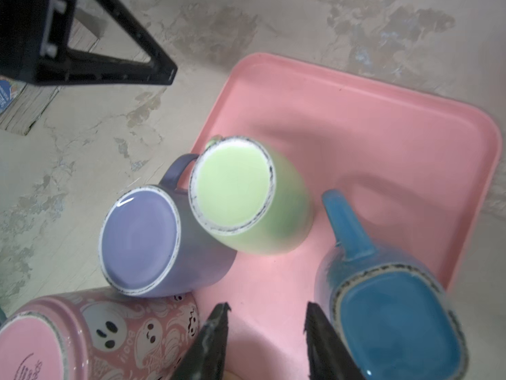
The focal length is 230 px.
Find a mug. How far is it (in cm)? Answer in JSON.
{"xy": [160, 257], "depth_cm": 16.0}
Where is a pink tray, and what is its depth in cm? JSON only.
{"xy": [406, 148], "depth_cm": 21.3}
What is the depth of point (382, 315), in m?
0.102
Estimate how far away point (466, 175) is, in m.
0.195
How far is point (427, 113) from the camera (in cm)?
21.4
